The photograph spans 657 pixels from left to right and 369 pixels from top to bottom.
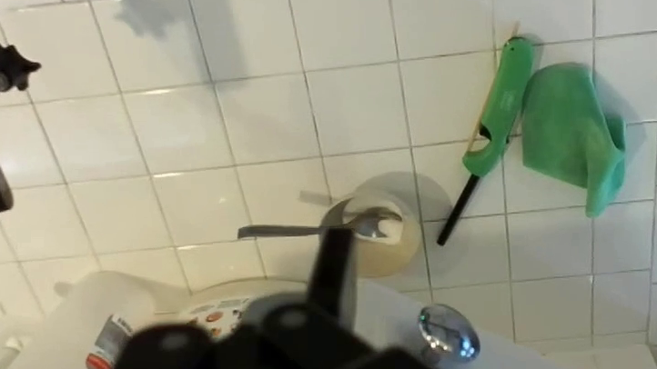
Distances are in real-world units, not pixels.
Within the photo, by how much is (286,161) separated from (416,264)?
23.2cm

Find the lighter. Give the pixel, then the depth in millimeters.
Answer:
[508, 91], 753 millimeters

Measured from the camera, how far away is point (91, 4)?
78.6 centimetres

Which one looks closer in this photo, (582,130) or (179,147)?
(582,130)

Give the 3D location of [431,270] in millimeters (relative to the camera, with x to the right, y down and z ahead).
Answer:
(145, 120, 921)

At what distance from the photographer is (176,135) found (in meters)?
0.86

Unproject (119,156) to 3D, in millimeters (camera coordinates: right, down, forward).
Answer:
(-261, -35, 885)

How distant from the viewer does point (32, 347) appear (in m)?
0.87

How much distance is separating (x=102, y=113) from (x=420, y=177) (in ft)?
1.31

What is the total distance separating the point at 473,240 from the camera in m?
0.89

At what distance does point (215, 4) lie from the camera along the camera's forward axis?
0.77 meters

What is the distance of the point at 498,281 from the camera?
917mm

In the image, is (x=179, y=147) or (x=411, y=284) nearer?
(x=179, y=147)

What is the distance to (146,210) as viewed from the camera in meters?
0.92

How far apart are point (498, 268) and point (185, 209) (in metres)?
0.43

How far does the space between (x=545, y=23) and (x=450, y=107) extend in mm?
147

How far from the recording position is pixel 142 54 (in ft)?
2.65

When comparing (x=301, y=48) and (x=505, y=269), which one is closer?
(x=301, y=48)
